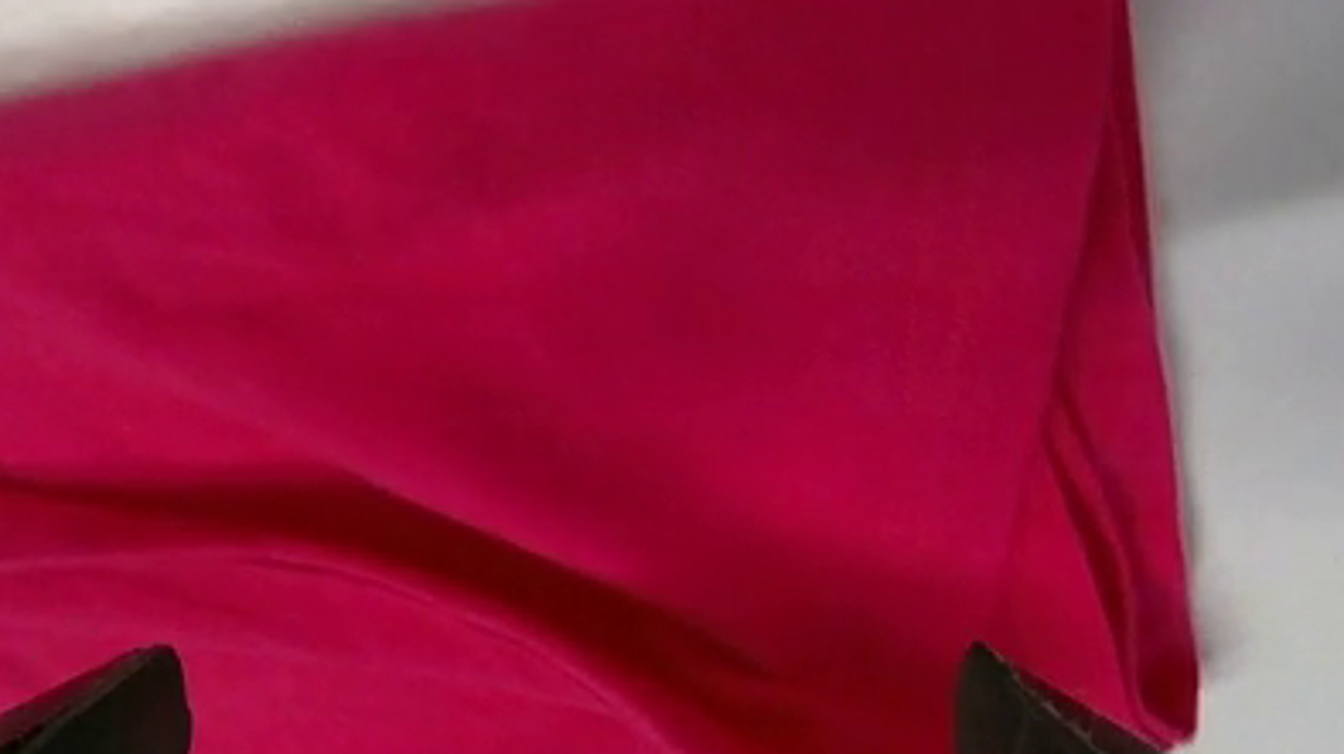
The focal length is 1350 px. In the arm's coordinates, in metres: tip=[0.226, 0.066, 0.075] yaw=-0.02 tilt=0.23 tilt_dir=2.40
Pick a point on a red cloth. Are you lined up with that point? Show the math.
Red cloth: pixel (571, 397)
Spot straight below the gripper: (659, 349)
Error right in the image ≈ -0.014 m
Error up in the image ≈ -0.010 m
Image right, in the arm's axes = (cos(yaw), sin(yaw)) = (cos(-0.02), sin(-0.02)) = (1.000, -0.020)
Image up, in the arm's axes = (-sin(yaw), cos(yaw)) = (0.020, 1.000)
Move = error right × image right + error up × image up = -0.014 × (1.000, -0.020) + (-0.010) × (0.020, 1.000) = (-0.014, -0.010) m
New position = tip + move = (0.226, 0.066) + (-0.014, -0.010) = (0.212, 0.056) m
Distance to move = √((-0.014)² + (-0.010)²) = 0.017 m
Lined up (within 0.02 m)? 0.017 < 0.02, so yes
